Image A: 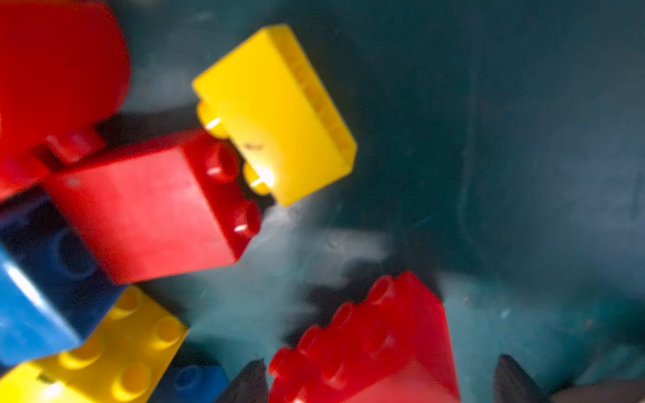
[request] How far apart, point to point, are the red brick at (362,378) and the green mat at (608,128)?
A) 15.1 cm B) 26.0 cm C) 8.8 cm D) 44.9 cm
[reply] C
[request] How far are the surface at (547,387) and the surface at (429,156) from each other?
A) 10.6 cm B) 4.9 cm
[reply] A
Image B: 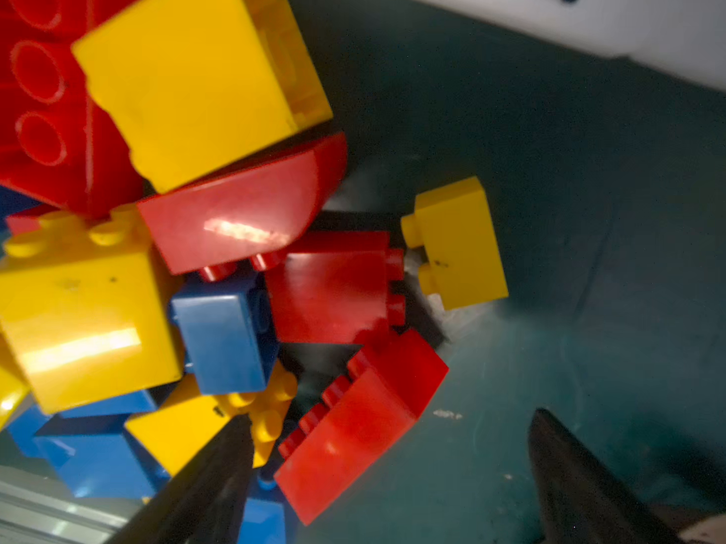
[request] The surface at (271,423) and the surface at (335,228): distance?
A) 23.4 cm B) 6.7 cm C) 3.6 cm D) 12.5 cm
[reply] B
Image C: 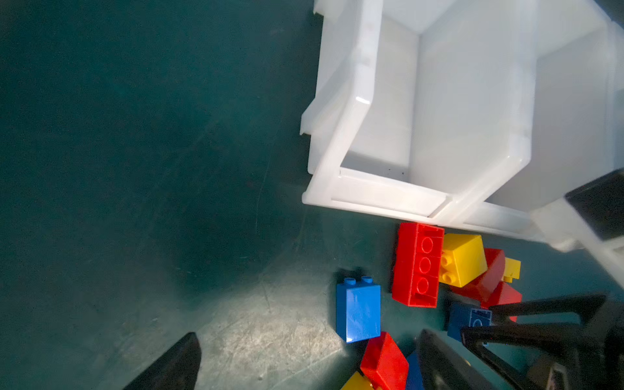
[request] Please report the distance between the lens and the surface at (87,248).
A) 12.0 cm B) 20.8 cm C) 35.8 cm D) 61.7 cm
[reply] A
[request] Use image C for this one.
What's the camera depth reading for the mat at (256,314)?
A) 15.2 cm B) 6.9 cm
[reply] A
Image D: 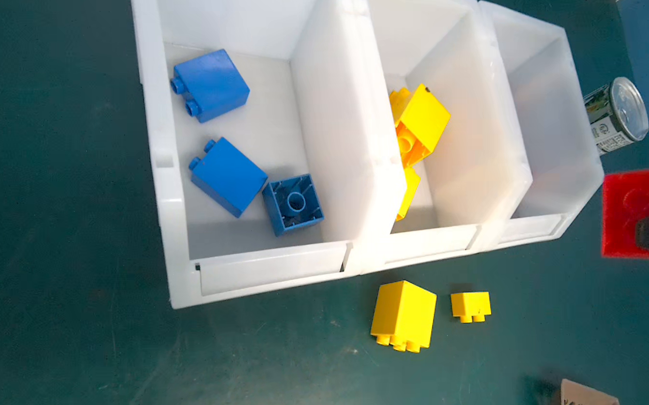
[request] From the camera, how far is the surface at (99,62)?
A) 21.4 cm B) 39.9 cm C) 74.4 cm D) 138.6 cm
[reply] A
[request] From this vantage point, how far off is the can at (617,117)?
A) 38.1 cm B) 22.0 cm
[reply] A
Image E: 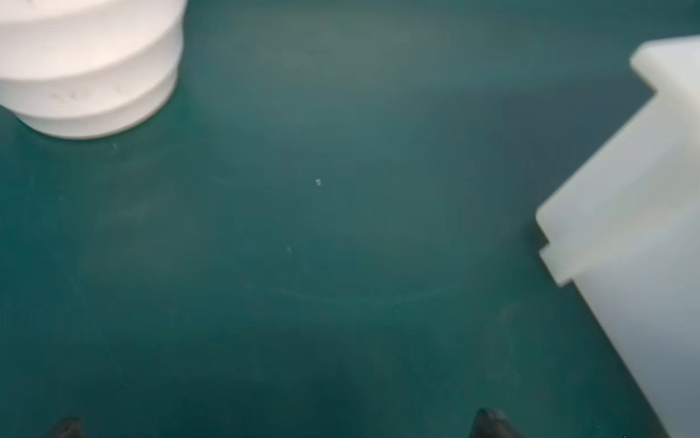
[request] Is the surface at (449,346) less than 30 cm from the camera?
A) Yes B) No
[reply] A
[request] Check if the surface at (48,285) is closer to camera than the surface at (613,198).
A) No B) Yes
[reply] B
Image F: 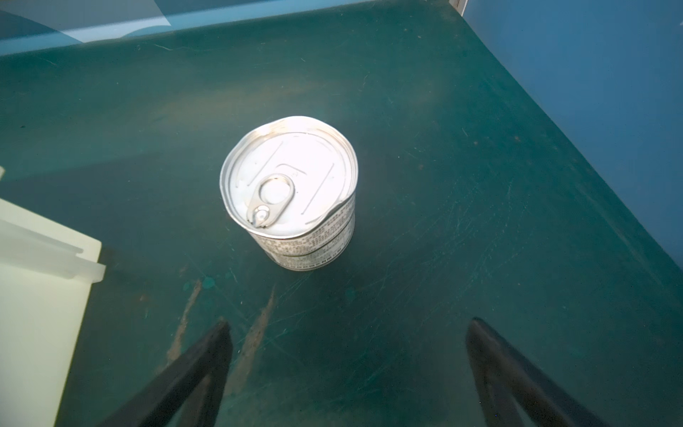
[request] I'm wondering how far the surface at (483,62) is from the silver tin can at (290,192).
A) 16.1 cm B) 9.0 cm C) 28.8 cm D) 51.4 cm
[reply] C
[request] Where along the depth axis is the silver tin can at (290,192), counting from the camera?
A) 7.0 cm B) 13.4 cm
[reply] B
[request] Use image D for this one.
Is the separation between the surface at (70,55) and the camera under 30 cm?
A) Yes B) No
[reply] A
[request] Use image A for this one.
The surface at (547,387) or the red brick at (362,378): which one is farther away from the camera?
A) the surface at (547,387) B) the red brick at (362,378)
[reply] A
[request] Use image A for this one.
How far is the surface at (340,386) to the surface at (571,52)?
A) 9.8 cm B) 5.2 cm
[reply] A
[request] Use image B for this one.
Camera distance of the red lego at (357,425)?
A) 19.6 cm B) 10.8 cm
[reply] B
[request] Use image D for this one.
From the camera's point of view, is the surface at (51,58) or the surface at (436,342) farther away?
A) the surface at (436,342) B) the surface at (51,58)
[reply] A
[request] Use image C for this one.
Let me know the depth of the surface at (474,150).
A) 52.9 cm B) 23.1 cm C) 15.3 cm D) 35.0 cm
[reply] C
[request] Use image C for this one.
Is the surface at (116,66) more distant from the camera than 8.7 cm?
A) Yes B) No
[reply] A
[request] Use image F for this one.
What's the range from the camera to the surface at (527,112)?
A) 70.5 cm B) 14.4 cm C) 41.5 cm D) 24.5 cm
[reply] D
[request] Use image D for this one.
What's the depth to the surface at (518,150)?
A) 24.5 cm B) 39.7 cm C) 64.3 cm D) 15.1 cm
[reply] A
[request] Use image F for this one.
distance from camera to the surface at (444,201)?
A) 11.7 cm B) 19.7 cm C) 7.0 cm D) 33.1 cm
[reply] B
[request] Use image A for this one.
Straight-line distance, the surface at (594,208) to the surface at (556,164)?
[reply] 1.9 cm.
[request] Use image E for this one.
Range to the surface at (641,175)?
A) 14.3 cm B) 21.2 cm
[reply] A
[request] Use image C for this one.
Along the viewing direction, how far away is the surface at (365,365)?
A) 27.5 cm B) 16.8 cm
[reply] B
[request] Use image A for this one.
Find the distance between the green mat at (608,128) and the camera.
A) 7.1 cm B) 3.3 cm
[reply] A
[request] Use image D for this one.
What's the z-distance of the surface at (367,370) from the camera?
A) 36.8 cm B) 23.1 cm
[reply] B
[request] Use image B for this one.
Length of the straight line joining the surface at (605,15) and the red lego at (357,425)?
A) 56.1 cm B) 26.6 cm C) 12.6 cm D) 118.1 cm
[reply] C
